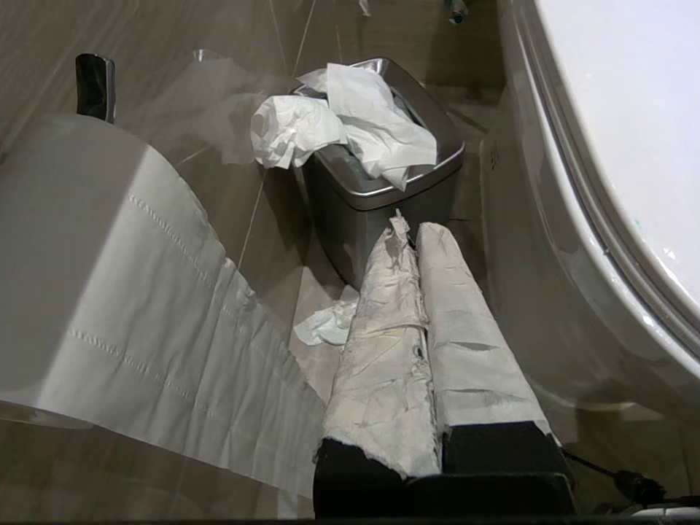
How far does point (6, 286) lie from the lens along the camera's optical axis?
0.148 meters

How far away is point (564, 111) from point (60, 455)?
451mm

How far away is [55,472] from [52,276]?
18.8cm

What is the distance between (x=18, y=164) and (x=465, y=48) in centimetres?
101.3

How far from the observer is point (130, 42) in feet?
1.027

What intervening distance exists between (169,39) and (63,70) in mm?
120

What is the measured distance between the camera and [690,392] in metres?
0.335

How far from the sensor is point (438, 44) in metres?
1.012

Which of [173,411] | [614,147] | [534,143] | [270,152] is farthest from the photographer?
[270,152]

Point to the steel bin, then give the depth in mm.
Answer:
(378, 193), 556 mm

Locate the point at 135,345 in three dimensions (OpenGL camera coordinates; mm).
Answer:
(-80, -31, -179)

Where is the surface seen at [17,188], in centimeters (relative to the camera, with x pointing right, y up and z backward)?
(-11.0, 2.4, -16.0)

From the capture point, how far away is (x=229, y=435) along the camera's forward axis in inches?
10.99

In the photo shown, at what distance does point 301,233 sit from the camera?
831mm

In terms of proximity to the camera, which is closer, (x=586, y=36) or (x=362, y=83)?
(x=586, y=36)

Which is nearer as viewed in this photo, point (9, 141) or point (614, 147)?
point (9, 141)

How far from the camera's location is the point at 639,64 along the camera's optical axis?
1.334 feet

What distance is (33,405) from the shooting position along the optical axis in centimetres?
13.9
